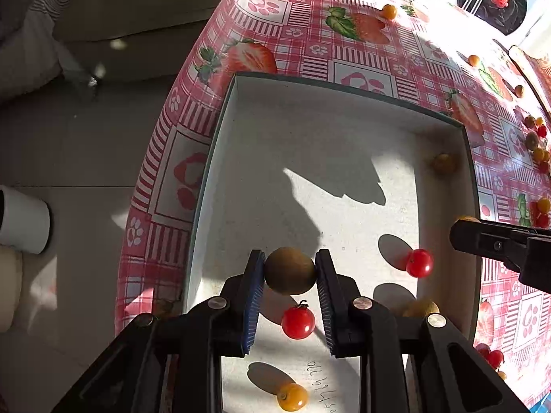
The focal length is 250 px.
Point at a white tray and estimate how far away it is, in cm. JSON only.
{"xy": [328, 145], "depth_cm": 19.7}
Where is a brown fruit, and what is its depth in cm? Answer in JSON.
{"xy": [444, 163], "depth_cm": 19.0}
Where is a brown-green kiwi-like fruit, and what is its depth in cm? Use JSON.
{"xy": [289, 271], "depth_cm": 11.0}
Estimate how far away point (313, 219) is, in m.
0.178
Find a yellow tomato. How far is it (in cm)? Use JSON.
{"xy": [292, 396], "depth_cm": 12.2}
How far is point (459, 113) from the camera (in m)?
0.231
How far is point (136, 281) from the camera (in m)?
0.128
